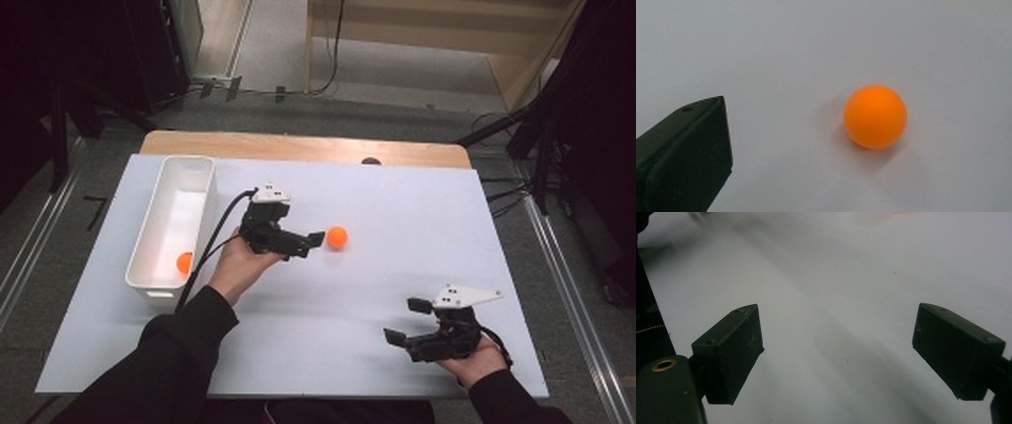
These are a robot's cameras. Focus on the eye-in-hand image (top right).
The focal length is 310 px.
The ball located at (875, 116) — how wide is it in reality? [cm] Just the number.
4
Say the depth of the ball located at (875, 116). [cm] Just the number.
18
